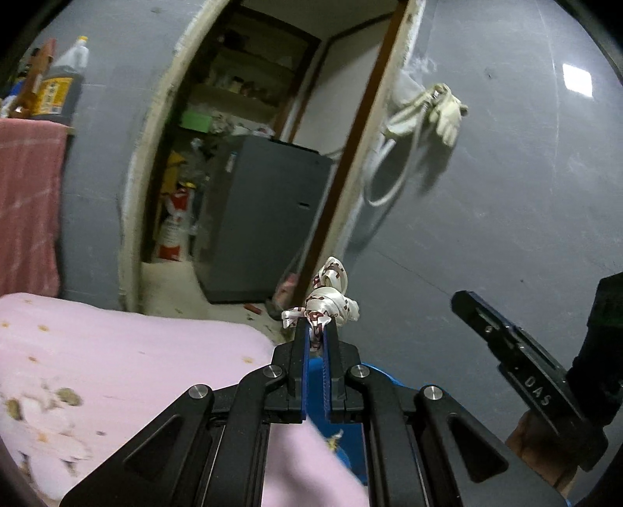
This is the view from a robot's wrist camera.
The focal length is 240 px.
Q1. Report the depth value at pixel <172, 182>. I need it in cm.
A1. It's about 126.7 cm away.

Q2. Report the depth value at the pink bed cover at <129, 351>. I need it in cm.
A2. It's about 19.3 cm away.

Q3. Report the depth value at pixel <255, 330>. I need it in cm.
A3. It's about 33.7 cm away.

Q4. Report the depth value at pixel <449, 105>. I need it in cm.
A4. It's about 56.2 cm away.

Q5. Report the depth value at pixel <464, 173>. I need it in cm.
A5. It's about 60.9 cm away.

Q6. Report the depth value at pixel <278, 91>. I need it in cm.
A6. It's about 159.2 cm away.

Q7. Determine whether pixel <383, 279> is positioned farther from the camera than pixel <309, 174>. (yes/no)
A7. no

